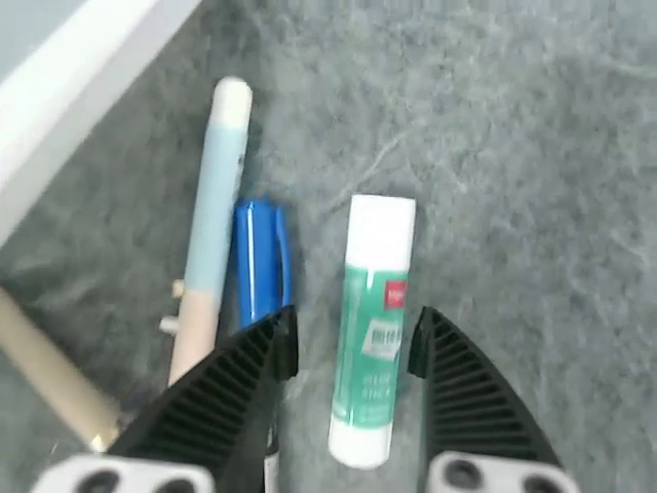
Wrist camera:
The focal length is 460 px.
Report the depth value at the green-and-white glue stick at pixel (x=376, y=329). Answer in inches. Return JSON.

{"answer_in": 5.6}

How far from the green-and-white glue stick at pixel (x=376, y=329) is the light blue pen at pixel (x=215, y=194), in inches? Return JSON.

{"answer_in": 2.5}

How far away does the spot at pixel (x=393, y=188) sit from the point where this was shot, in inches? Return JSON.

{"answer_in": 6.0}

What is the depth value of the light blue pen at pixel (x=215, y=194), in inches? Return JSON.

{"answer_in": 5.5}

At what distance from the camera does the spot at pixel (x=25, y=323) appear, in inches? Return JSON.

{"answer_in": 5.7}

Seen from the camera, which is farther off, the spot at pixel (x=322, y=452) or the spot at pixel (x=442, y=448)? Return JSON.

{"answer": "spot at pixel (x=322, y=452)"}

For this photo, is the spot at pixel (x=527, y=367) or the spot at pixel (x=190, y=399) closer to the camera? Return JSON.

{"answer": "spot at pixel (x=190, y=399)"}

